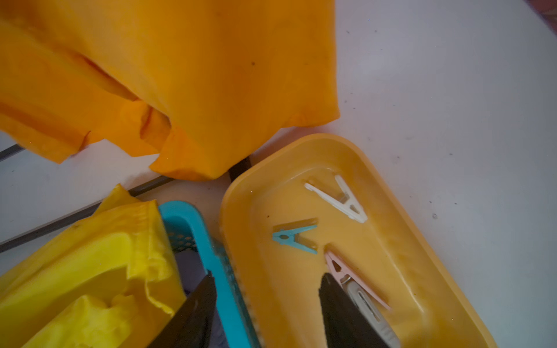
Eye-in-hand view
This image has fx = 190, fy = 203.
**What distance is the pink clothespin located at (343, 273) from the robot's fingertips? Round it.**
roughly 16 centimetres

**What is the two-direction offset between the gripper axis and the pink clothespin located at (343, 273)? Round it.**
8 centimetres right / 11 centimetres down

